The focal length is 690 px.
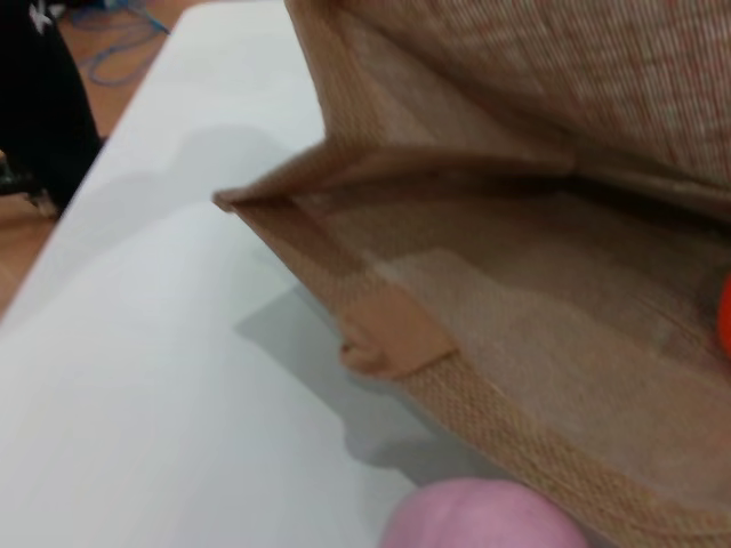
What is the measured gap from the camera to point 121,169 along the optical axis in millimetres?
402

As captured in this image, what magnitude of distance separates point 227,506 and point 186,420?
0.042m

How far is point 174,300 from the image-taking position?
0.313 m

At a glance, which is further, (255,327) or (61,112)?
(61,112)

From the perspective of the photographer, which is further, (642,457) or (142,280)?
(142,280)

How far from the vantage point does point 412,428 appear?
253 millimetres

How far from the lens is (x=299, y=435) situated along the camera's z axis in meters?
0.254

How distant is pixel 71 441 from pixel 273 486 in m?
0.080

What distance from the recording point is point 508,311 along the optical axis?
0.270m

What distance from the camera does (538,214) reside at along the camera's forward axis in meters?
0.323

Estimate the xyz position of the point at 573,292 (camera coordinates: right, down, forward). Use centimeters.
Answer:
(8.2, 0.7, 28.3)

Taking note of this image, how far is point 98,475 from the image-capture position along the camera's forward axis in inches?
9.67

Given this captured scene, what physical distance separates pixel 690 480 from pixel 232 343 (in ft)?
0.583

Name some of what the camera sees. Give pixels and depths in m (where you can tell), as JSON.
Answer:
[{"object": "peach", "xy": [481, 517]}, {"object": "handbag", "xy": [537, 367], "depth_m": 0.250}]

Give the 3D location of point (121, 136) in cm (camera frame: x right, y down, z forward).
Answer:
(-15.6, -8.7, 43.3)

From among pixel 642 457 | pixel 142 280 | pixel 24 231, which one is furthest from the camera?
pixel 24 231

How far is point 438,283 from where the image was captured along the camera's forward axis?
0.275m

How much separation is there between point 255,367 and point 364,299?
62mm
